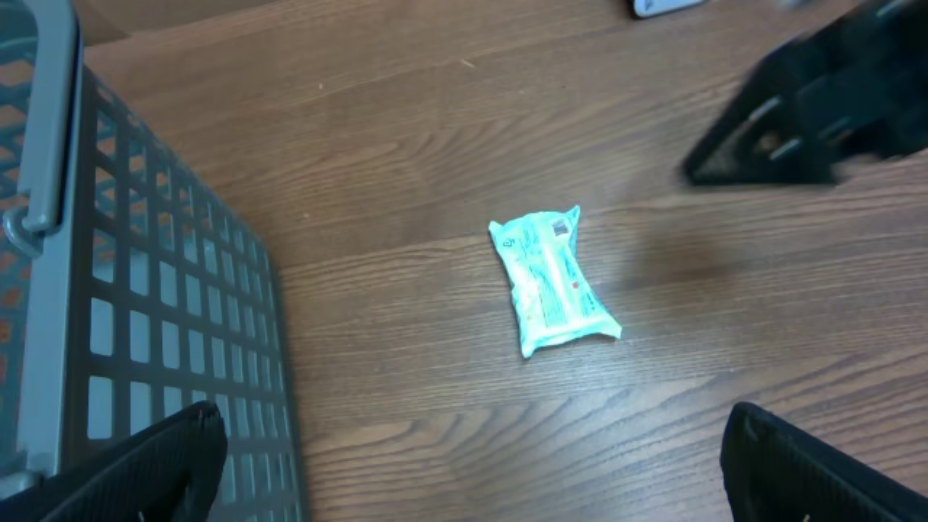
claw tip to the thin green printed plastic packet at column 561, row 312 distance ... 30 centimeters
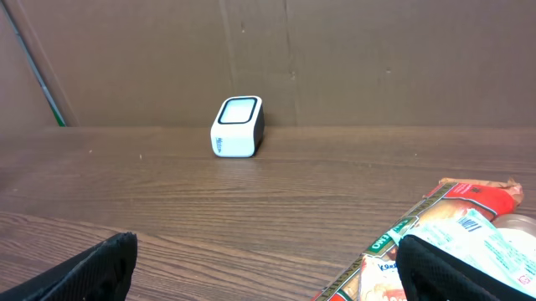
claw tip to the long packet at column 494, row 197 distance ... 31 centimeters
